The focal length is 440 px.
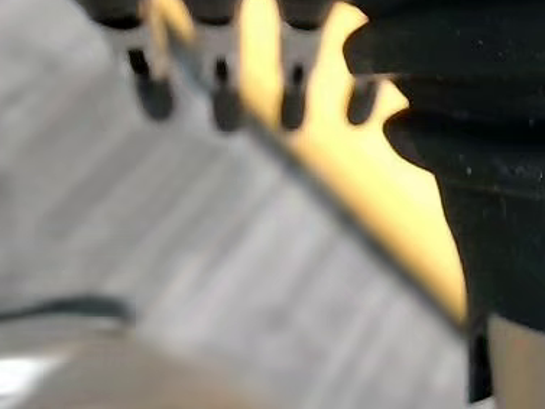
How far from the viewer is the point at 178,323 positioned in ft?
1.737

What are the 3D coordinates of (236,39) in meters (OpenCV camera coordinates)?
(-0.012, -0.054, 0.145)

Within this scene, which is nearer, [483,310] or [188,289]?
[483,310]

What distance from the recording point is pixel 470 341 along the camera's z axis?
0.347 feet

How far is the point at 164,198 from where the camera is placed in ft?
1.783

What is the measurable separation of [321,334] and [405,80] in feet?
1.886

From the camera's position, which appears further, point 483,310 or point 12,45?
point 12,45

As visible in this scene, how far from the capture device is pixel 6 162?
475mm

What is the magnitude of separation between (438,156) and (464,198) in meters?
0.010

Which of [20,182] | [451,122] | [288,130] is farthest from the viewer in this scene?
[20,182]

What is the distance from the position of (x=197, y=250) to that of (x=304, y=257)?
15.5cm

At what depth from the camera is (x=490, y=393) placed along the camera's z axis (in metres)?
0.112

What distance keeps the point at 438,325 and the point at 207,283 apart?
0.385 m

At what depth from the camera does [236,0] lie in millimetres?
108

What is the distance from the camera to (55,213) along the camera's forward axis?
48.8 cm

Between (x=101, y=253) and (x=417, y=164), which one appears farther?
(x=101, y=253)

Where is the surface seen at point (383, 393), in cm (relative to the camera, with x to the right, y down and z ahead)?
(16.1, 27.5, 64.4)

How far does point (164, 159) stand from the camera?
1.806ft

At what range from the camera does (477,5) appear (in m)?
0.057

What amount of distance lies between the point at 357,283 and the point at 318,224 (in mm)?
106

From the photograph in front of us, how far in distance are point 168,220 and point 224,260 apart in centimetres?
9.0

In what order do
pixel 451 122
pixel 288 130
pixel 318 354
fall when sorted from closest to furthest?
1. pixel 451 122
2. pixel 288 130
3. pixel 318 354

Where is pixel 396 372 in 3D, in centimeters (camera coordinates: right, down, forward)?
(18.3, 24.8, 65.8)
